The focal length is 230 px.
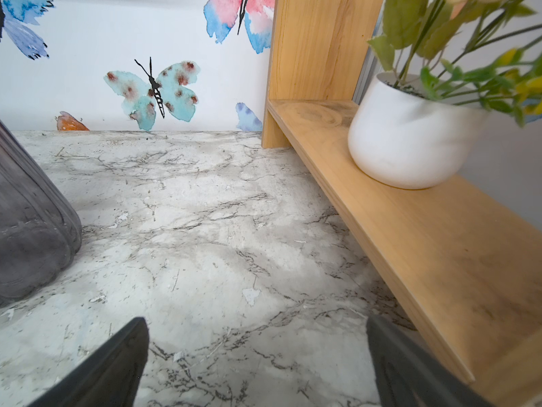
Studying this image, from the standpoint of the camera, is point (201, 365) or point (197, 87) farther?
point (197, 87)

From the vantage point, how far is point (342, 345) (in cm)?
17.7

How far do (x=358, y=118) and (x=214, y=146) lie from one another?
24.2 centimetres

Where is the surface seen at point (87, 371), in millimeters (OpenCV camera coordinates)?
(-54, 46, 63)

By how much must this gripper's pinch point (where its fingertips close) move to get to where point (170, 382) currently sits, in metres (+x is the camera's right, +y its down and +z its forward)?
(-0.057, 0.056, 0.046)

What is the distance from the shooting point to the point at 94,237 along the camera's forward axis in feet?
0.687

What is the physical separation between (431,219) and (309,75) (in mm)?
258

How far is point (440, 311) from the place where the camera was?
0.425ft

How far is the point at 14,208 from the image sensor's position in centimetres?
13.8

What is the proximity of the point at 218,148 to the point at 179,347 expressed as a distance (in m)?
0.290

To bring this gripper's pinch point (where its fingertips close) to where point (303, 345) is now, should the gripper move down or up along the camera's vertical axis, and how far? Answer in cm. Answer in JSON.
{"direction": "down", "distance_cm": 4.8}

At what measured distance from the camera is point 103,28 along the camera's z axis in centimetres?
31.6

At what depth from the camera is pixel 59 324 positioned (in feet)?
0.489

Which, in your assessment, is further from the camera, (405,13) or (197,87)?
(197,87)

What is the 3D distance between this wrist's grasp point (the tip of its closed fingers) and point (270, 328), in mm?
91

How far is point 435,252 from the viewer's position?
6.36 inches

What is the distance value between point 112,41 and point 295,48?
27.8 cm

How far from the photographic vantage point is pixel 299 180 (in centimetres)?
33.7

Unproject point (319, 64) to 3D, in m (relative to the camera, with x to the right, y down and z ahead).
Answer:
(0.070, -0.190, 0.340)

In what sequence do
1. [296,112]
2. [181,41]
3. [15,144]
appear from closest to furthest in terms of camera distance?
[15,144] < [296,112] < [181,41]

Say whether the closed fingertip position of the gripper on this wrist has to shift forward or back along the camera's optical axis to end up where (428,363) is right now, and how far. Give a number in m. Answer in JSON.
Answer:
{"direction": "back", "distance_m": 0.022}

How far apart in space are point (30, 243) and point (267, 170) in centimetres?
26.9

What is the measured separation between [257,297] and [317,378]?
0.066m

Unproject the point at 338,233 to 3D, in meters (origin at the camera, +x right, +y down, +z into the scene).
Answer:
(0.076, 0.032, 0.267)

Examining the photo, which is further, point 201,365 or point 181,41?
point 181,41

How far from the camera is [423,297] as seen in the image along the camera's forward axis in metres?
0.134

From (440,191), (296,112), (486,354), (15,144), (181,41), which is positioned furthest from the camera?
(181,41)
